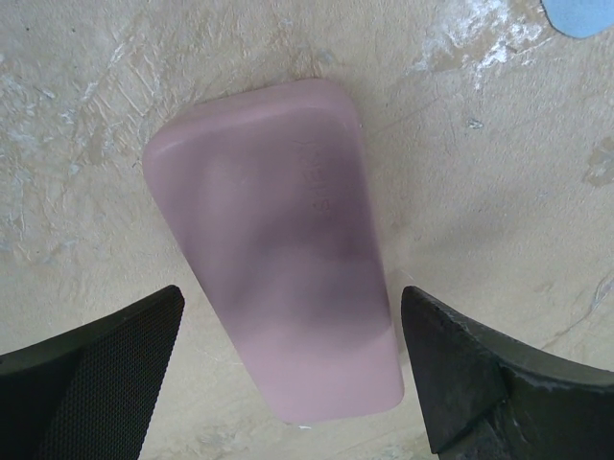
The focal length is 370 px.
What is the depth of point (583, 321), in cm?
19.4
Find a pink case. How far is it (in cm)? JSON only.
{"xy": [254, 174], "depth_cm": 11.4}
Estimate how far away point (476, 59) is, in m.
0.123
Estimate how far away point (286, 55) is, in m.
0.122
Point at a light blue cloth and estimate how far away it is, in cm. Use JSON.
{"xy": [577, 18], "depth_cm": 11.5}
